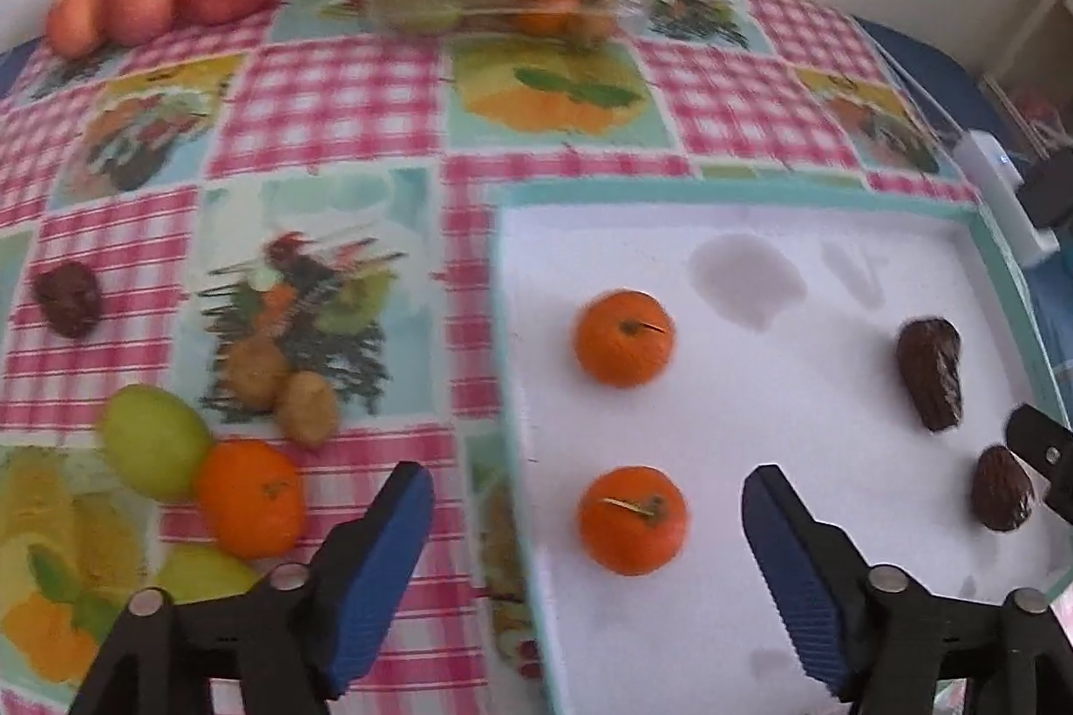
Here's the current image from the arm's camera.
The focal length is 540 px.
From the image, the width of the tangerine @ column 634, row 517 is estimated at 35 millimetres.
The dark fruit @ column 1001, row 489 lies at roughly 189 millimetres from the camera.
